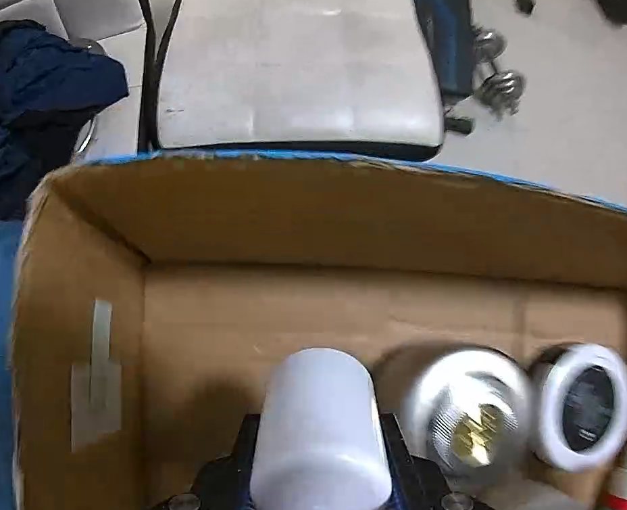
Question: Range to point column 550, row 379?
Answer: Looks like 17.9 cm.

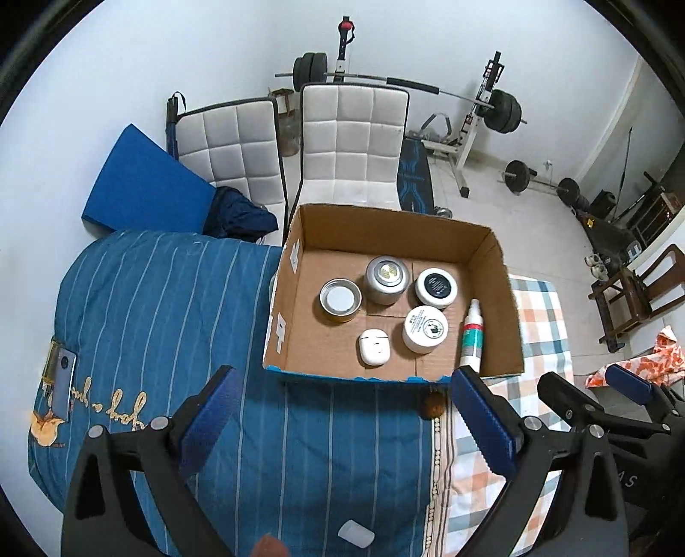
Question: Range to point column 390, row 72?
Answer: Looks like 134.8 cm.

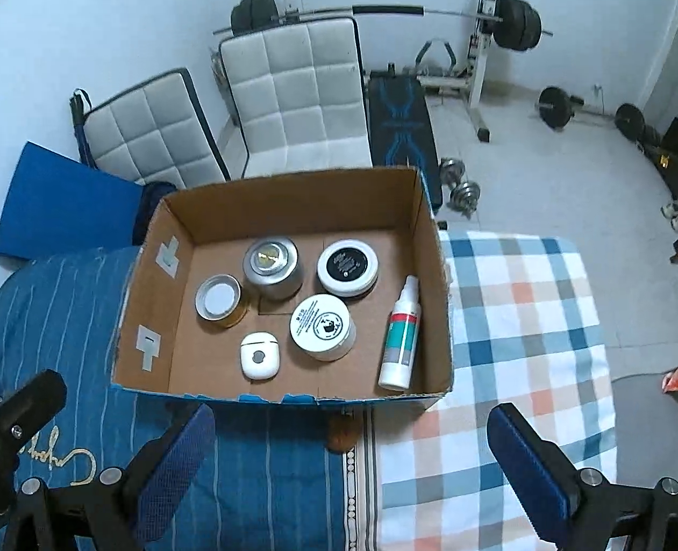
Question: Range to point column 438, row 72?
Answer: Looks like 169.0 cm.

